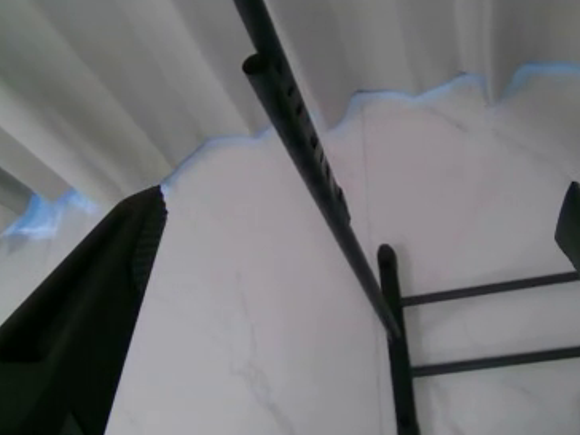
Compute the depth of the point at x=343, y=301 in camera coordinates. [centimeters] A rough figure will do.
Approx. 107 centimeters
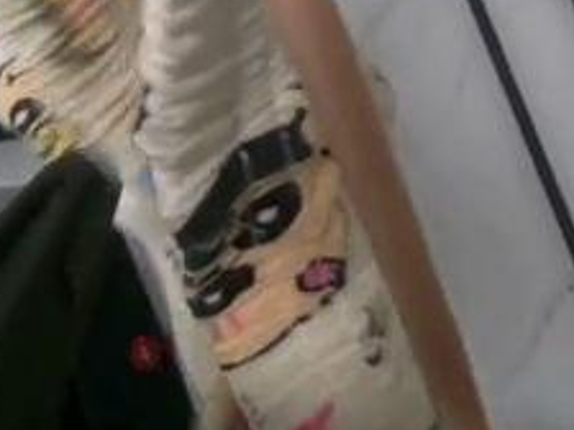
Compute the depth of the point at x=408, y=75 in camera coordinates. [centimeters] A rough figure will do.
Approx. 106 centimeters
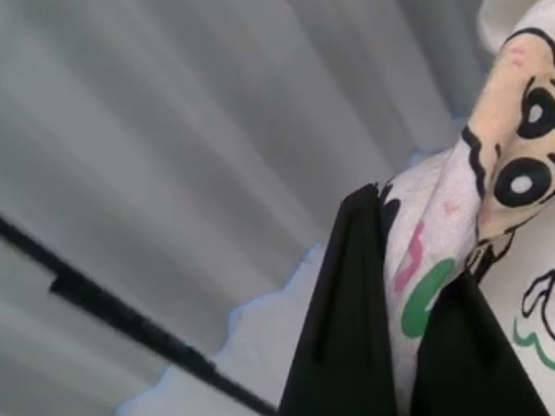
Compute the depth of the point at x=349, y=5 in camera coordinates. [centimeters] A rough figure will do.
Approx. 124 centimeters
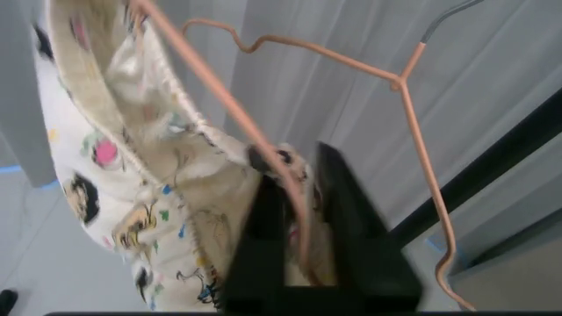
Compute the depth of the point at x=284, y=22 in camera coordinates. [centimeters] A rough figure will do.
Approx. 65 centimeters
